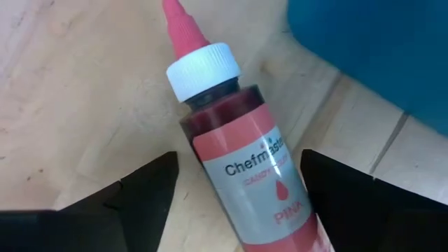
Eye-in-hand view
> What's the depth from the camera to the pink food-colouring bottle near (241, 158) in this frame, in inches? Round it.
approximately 3 inches
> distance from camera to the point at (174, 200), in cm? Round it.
approximately 11 centimetres
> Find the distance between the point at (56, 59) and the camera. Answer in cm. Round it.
approximately 10 centimetres
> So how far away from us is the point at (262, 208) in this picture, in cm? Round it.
approximately 8 centimetres
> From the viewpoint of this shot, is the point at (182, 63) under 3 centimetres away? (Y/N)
N
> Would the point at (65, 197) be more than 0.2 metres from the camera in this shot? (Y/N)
N
